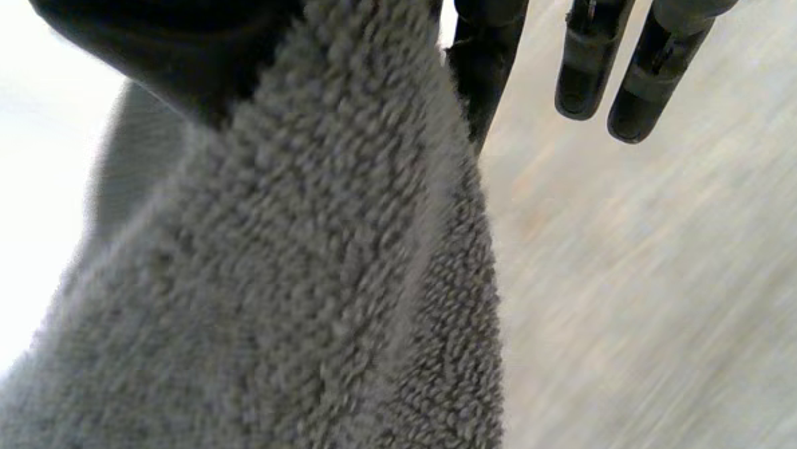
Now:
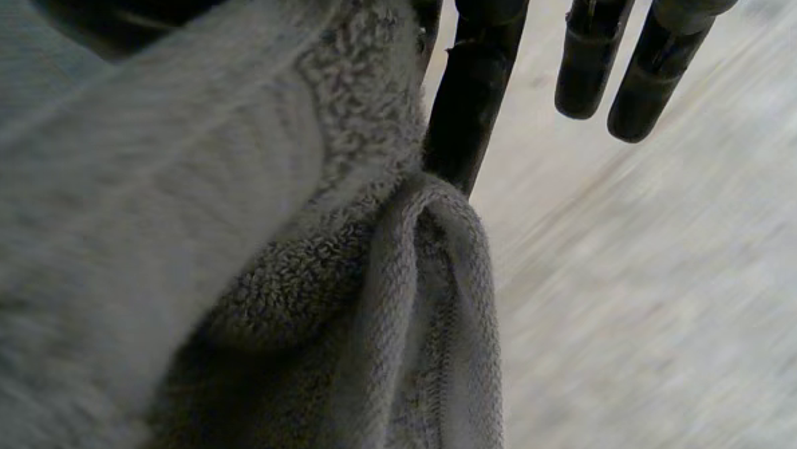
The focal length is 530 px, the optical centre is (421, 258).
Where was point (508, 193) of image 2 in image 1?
[772, 125]
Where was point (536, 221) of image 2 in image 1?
out of view
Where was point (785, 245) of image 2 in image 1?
out of view
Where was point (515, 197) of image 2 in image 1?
[783, 127]
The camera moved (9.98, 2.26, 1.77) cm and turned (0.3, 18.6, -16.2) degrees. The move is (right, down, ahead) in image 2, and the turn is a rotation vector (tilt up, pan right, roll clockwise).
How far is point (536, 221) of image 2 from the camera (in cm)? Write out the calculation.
In image 1: out of view, so can't triangulate
Depth by eye ≈ 62.0 cm
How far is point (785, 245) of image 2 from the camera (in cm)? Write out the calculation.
In image 1: out of view, so can't triangulate
Depth by eye ≈ 54.0 cm
